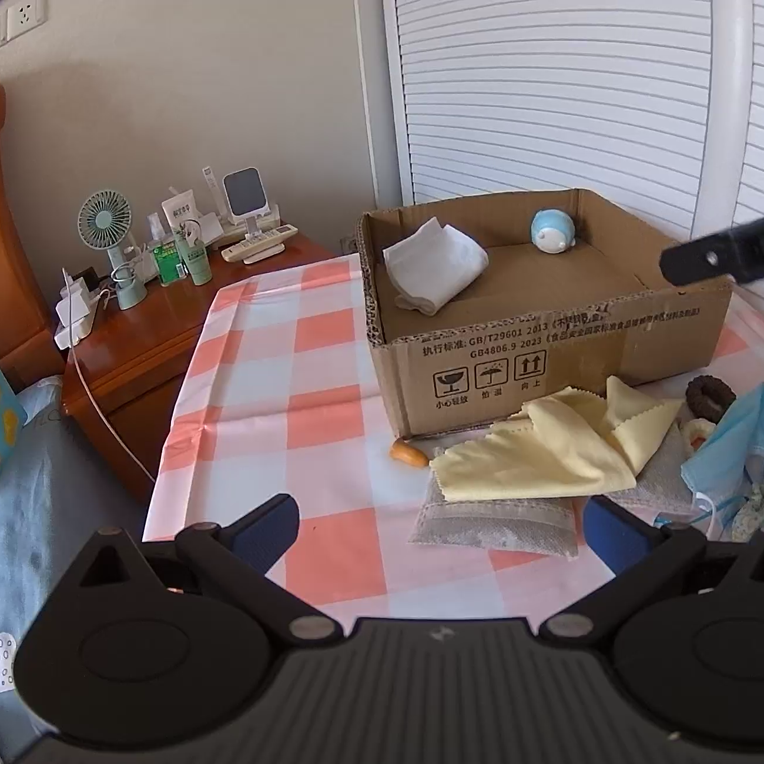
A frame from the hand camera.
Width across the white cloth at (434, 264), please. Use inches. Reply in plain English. In reality, the white cloth at (434, 264) is 2.6 inches wide.
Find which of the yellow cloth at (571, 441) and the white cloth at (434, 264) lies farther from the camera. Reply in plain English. Between the yellow cloth at (571, 441) and the white cloth at (434, 264), the object deeper in the scene is the white cloth.
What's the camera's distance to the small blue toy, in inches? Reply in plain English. The small blue toy lies at roughly 16.3 inches from the camera.
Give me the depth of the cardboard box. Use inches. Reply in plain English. From the viewpoint of this photo, the cardboard box is 9.5 inches away.
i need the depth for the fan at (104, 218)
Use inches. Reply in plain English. From the viewpoint of this photo, the fan at (104, 218) is 20.6 inches away.
